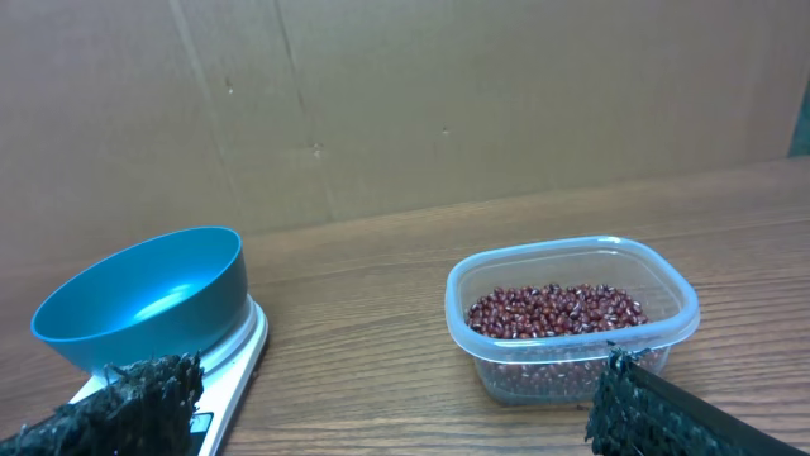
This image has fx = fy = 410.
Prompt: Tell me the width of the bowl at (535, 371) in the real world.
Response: Roughly 0.151 metres.

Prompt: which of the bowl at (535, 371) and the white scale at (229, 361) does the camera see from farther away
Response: The white scale is farther.

